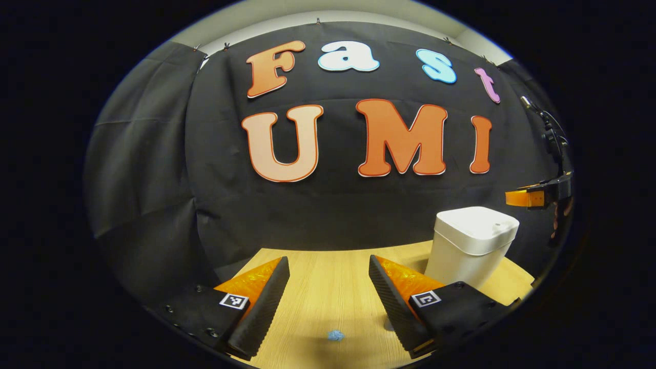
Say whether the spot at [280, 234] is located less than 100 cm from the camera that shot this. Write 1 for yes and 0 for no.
1
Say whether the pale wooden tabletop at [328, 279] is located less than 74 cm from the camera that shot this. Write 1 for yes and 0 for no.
1
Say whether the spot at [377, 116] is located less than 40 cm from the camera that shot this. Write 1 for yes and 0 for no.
0
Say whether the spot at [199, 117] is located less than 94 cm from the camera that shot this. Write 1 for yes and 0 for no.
1
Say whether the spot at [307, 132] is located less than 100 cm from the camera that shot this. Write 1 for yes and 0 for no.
1
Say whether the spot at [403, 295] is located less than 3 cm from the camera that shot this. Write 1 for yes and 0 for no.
0
